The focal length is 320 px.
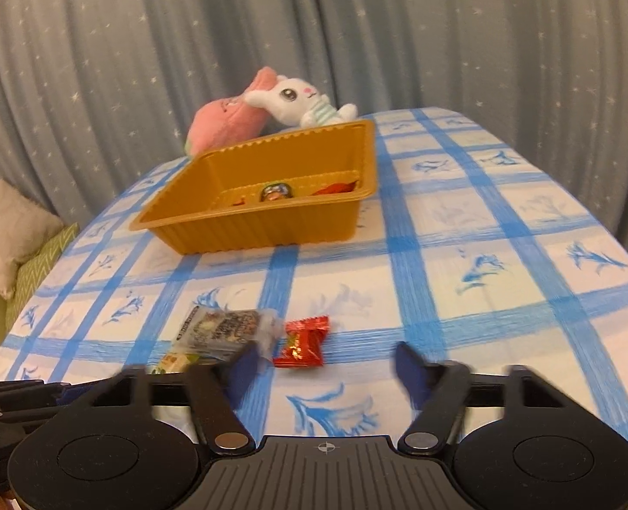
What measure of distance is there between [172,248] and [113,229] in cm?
23.1

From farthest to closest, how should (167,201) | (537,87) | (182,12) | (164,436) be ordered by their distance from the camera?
(537,87), (182,12), (167,201), (164,436)

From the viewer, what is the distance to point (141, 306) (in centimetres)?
30.5

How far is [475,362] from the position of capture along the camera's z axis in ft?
0.576

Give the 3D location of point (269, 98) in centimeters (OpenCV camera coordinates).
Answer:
(-7.8, -27.0, 51.0)

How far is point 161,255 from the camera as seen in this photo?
38.2 cm

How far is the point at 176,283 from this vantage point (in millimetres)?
324

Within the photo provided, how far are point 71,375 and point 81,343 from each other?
0.045 m

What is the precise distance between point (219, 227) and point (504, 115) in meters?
0.795

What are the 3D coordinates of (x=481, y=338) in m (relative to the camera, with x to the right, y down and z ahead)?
(0.110, 0.055, 0.188)

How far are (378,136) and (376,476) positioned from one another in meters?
0.584

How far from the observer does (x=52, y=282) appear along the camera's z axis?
16.07 inches

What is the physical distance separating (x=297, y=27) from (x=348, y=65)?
158 millimetres

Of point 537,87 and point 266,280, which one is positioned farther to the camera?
point 537,87

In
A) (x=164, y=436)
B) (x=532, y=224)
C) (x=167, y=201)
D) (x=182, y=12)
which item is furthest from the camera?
(x=182, y=12)

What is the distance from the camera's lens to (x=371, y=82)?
2.255 feet

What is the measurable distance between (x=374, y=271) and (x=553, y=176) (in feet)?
3.259

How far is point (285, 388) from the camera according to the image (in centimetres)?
19.6

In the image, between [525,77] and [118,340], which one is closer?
[118,340]

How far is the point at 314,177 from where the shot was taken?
445mm

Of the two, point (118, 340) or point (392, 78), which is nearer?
point (118, 340)

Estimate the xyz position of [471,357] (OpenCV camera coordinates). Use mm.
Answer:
(99, 64, 180)

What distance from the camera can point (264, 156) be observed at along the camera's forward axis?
1.473 ft
